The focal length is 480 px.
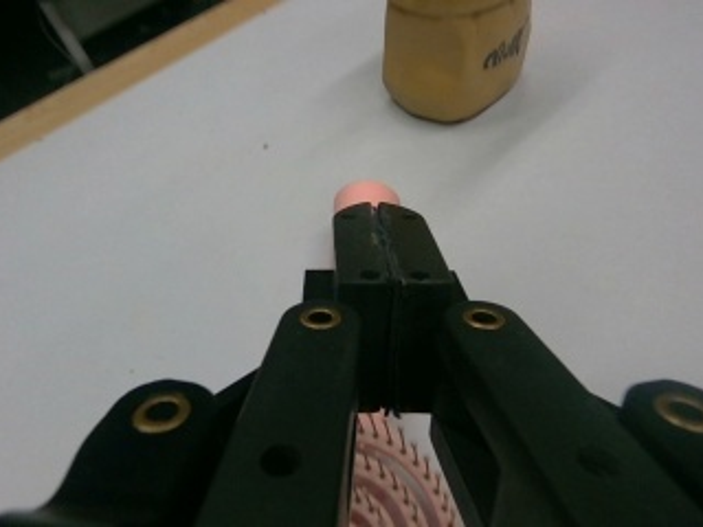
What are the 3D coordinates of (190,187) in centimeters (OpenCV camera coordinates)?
(-9.5, -4.5, 27.8)

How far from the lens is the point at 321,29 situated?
37.0cm

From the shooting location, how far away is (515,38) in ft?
0.826

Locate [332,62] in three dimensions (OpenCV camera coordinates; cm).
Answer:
(-1.3, -14.3, 33.7)

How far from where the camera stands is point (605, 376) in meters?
0.176

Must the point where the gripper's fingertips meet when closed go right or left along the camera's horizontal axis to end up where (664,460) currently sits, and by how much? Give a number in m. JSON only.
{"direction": "right", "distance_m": 0.028}

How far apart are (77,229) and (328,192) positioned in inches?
5.80

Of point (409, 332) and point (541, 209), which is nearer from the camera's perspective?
point (409, 332)

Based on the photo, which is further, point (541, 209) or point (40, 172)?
point (40, 172)

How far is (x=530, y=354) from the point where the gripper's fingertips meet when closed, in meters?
0.048

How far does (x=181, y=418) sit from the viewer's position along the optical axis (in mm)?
60

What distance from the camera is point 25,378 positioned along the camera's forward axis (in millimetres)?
212

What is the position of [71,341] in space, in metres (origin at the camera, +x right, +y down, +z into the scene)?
(-0.133, 0.037, 0.222)

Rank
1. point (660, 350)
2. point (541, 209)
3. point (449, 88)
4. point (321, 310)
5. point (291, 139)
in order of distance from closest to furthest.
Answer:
point (321, 310)
point (660, 350)
point (541, 209)
point (449, 88)
point (291, 139)

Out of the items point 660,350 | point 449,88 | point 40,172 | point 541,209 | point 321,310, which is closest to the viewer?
point 321,310

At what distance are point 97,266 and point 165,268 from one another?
4.1 cm

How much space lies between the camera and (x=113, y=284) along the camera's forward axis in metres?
0.240

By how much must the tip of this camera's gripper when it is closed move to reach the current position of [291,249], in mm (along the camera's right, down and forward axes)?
(-38, -9, 125)

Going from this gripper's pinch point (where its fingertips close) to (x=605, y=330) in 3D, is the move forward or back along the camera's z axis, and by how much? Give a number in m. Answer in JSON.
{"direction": "forward", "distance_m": 0.074}

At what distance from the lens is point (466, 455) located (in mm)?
74

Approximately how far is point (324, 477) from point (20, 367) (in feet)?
0.743

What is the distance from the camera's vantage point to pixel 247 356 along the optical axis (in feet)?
0.665

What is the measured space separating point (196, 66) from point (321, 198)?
0.193 meters

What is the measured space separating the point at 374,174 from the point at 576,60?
151 mm

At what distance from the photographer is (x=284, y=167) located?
276 mm

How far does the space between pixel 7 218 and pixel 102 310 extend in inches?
4.64

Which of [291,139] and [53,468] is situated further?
[291,139]
